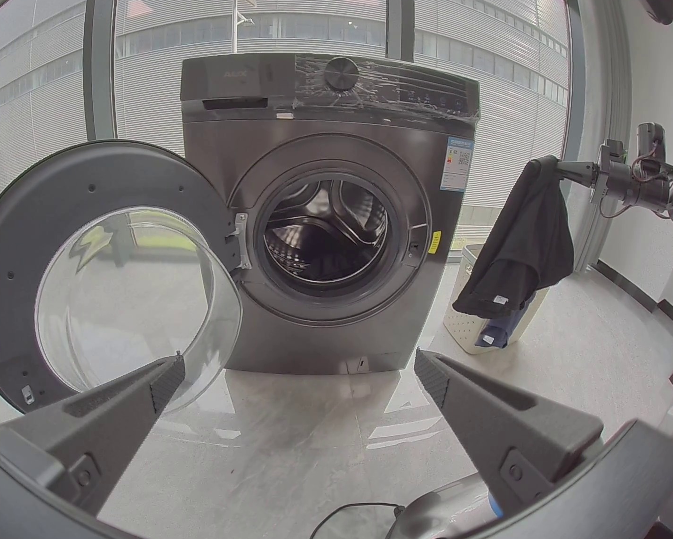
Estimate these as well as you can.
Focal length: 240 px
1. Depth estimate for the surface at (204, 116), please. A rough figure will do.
34 cm from the camera.
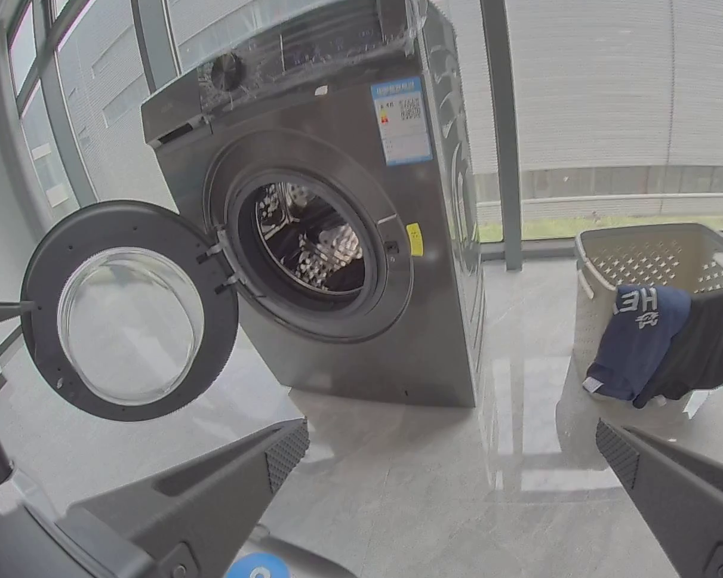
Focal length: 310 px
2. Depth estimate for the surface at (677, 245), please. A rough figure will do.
49 cm from the camera.
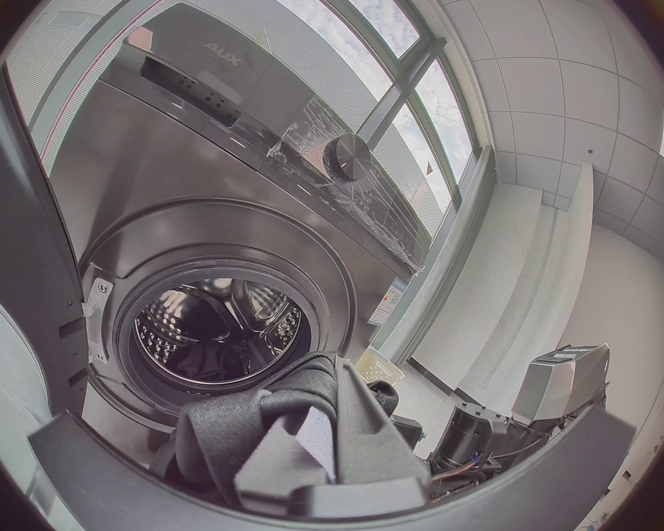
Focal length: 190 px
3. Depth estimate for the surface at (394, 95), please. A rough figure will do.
93 cm from the camera.
